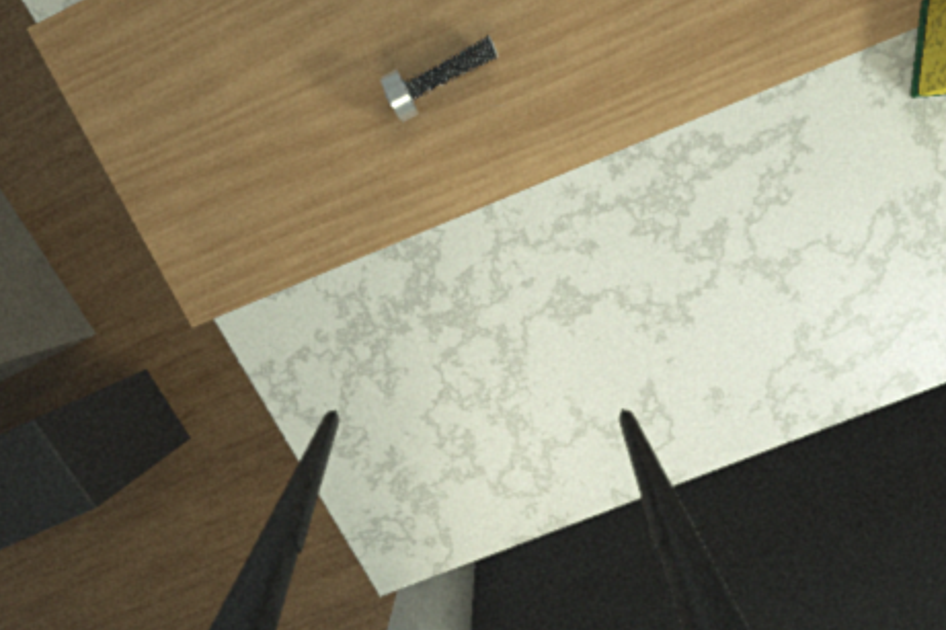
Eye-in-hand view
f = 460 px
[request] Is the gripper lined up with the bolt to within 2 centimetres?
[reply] no
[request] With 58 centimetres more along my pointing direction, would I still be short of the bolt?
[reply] no
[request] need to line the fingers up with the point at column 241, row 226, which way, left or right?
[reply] left
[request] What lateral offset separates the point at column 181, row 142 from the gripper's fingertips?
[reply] left: 21.8 centimetres
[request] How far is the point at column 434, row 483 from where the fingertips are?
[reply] 30.0 centimetres
